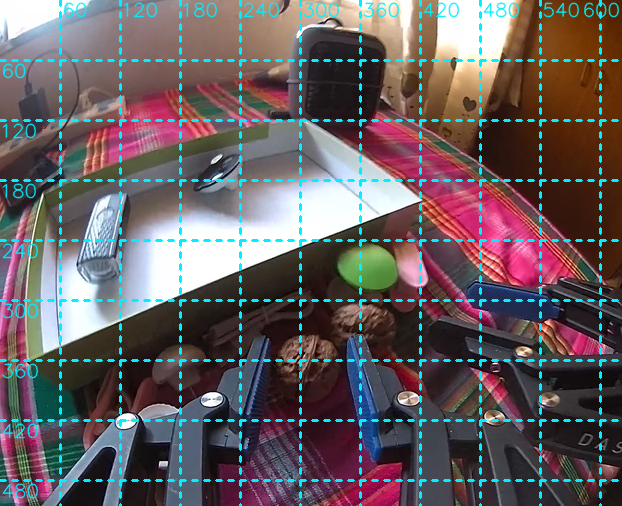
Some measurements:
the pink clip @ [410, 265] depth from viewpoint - 6 in
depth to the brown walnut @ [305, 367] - 4 in
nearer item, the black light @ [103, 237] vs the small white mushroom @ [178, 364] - the small white mushroom
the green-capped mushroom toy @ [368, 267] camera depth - 6 in
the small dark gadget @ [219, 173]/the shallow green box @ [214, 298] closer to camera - the shallow green box
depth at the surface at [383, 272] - 6 in
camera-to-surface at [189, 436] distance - 2 in
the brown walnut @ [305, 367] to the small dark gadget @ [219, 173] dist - 6 in
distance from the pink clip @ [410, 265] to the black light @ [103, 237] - 7 in
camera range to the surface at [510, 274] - 8 in
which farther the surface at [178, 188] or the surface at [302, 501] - the surface at [178, 188]
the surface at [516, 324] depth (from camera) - 7 in
